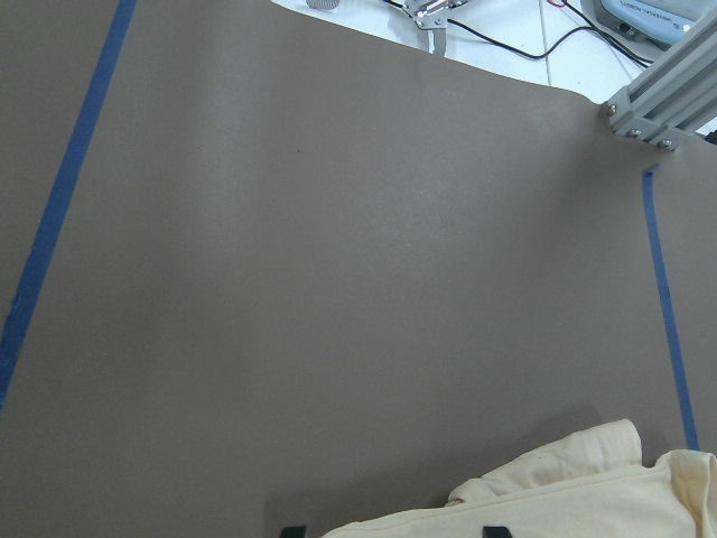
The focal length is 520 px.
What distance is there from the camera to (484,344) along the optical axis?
0.317m

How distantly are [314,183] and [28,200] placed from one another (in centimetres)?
15.3

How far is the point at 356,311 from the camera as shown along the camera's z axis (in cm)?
29.9

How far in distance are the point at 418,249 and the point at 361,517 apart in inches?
6.19

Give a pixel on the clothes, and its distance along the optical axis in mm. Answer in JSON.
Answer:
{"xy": [560, 499], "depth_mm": 278}

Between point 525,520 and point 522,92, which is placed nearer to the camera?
point 525,520

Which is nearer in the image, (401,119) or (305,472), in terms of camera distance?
(305,472)

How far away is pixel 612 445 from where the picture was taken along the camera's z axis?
30.1 cm

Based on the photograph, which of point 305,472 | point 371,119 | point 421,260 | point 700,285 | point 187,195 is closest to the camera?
point 305,472

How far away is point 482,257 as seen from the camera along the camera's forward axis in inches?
13.44

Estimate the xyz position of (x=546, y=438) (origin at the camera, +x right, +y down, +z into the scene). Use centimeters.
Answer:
(11.0, 9.8, 30.6)

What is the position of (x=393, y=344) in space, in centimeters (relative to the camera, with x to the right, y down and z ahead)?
(2.0, 4.2, 29.9)

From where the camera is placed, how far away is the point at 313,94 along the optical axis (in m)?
0.348

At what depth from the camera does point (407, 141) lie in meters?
0.358

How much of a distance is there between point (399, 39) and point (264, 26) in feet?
0.743

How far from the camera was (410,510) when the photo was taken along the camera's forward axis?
0.257 metres

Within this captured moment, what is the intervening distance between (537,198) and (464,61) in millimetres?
256

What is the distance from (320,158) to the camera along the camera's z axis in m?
0.331
